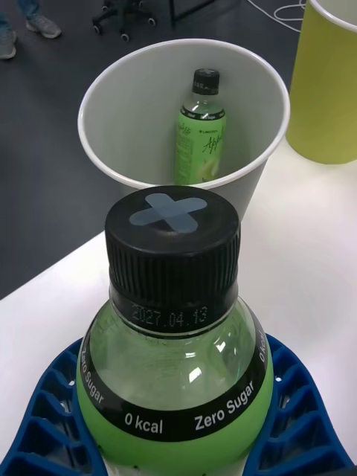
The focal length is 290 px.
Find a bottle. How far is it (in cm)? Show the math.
Position in the image: (200, 136)
Endpoints: (178, 125), (224, 130)
Size in pixels = √((224 - 178)² + (130 - 125)²) = 46 px
Real size ≈ 5.8 cm
Distance = focal length × real size / size in pixels = 290 × 5.8 / 46 = 36.6 cm
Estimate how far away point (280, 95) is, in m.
0.284
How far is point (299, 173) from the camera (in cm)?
50.8
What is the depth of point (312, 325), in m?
0.401
